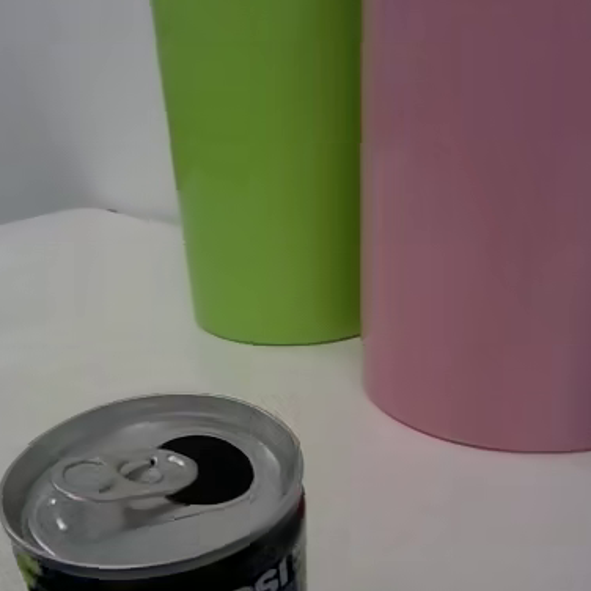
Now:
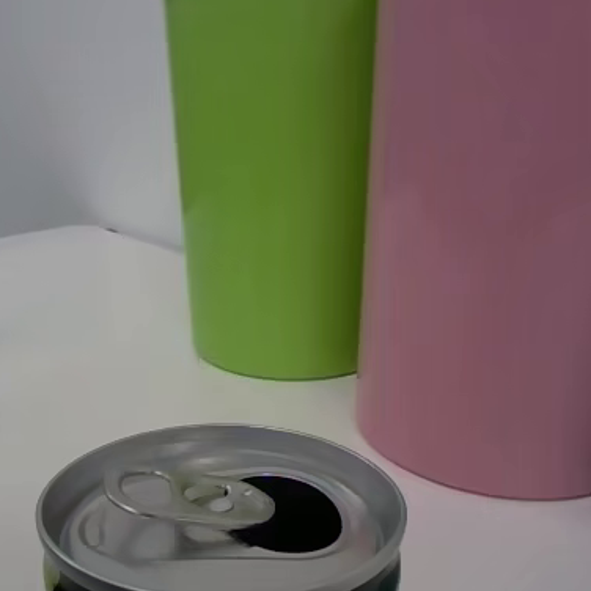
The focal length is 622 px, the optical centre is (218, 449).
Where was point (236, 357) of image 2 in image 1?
[238, 326]
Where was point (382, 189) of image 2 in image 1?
[371, 139]
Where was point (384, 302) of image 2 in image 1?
[379, 257]
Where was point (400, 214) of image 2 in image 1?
[389, 164]
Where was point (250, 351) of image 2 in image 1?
[252, 319]
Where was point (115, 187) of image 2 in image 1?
[115, 167]
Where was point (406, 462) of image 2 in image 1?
[411, 421]
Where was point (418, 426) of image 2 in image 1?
[421, 383]
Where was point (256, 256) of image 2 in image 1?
[252, 222]
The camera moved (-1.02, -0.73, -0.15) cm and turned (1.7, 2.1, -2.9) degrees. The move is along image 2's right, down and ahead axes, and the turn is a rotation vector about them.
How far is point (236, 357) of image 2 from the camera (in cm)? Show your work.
Match in image 1: (238, 326)
Lens distortion: small
Corrected for the turn = (238, 326) rotated by (-1.7, -2.1, 2.9) degrees = (221, 346)
Shift in x = 221 - 236 = -15 px
Pixels from centre = 221 - 218 = 3 px
Depth = (focal length * move right - pixels from centre * move ahead) / shift = (622 * (-1.02) - 3 * (-0.15)) / (-15) = (-634.44 - (-0.45)) / (-15) = -633.99 / (-15) = 42.3 cm
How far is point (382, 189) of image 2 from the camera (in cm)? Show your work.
Match in image 1: (371, 139)
Lens distortion: small
Corrected for the turn = (371, 139) rotated by (-1.7, -2.1, 2.9) degrees = (360, 172)
Shift in x = 360 - 382 = -22 px
Pixels from centre = 360 - 218 = 142 px
Depth = (focal length * move right - pixels from centre * move ahead) / shift = (622 * (-1.02) - 142 * (-0.15)) / (-22) = (-634.44 - (-21.3)) / (-22) = -613.14 / (-22) = 27.9 cm
